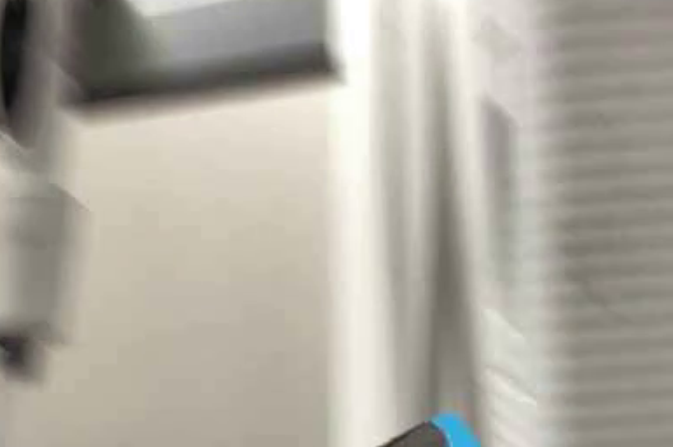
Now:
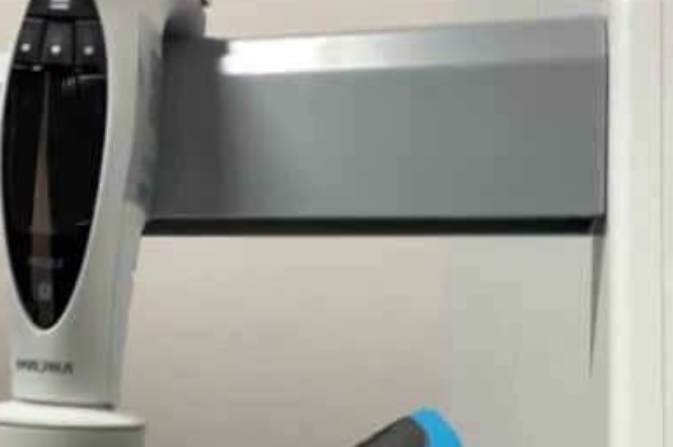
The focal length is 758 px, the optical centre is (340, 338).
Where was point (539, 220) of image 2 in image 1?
[297, 48]
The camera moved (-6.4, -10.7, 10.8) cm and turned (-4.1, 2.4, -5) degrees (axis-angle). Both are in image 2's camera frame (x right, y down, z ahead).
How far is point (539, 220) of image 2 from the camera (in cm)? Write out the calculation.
Same point in image 1: (297, 48)
Lens distortion: small
Without the rotation = (297, 48) rotated by (4.1, -2.4, 5) degrees = (292, -21)
Parallax in x = 292 - 539 = -247 px
Pixels from centre = 292 - 340 = -48 px
Depth = (focal length * move right - pixels from centre * move ahead) / parallax = (758 * (-6.4) - (-48) * 10.8) / (-247) = (-4851.2 - (-518.4)) / (-247) = -4332.8 / (-247) = 17.5 cm
